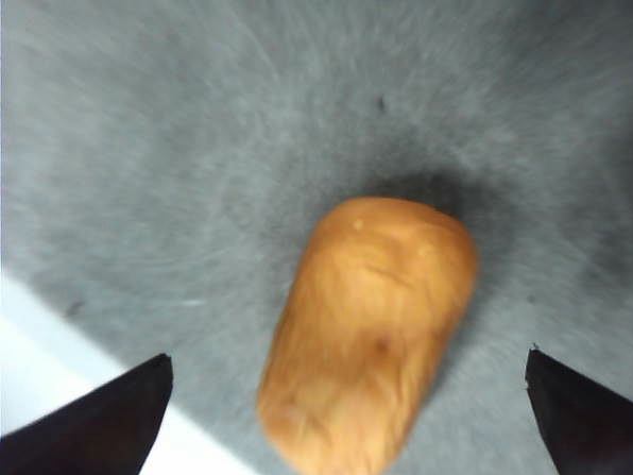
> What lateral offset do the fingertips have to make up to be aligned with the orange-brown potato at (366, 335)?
It comes to 0.3 cm to the right.
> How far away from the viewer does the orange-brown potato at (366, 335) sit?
I'd say 11.4 cm.
